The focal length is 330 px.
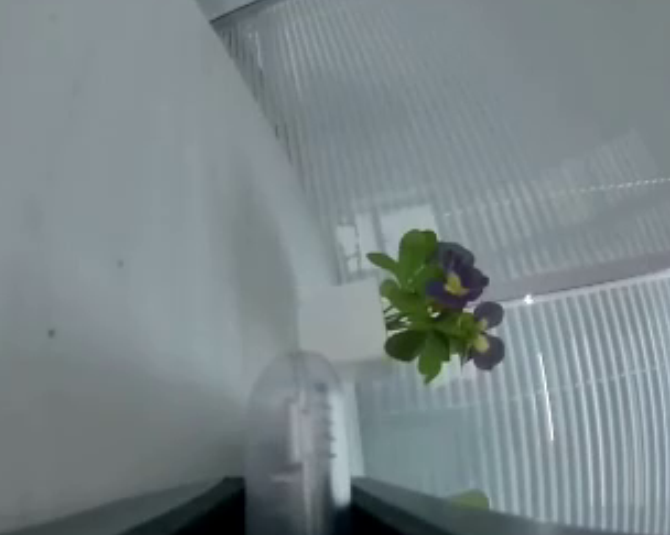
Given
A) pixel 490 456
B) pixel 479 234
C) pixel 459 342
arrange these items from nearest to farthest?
pixel 459 342 → pixel 490 456 → pixel 479 234

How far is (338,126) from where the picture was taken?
27.27 inches

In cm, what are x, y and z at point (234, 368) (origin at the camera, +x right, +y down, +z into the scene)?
(-5.2, 5.3, 16.3)

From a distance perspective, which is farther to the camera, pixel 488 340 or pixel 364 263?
pixel 364 263

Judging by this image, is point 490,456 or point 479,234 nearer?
point 490,456

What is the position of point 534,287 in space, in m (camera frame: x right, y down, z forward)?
(0.333, 0.025, 0.530)

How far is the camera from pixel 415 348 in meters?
0.244

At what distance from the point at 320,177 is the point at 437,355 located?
496mm

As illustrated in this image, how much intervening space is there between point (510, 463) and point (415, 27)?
36.44 inches

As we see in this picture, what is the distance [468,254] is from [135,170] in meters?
0.246

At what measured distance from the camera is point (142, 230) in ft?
0.376

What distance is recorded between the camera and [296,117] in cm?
72.1

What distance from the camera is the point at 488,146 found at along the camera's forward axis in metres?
0.615

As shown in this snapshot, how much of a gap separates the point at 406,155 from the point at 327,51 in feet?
1.205

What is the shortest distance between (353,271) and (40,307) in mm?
542

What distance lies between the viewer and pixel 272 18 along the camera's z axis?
85.9cm

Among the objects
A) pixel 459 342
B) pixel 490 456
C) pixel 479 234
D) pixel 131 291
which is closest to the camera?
pixel 131 291

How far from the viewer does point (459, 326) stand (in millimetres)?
246

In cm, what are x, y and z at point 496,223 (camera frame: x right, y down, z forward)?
(28.2, -8.1, 57.2)

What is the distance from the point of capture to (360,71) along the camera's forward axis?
0.726 meters

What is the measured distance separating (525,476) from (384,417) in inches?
9.96

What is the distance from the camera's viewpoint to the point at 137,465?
0.082 meters

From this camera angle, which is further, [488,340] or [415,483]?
[415,483]
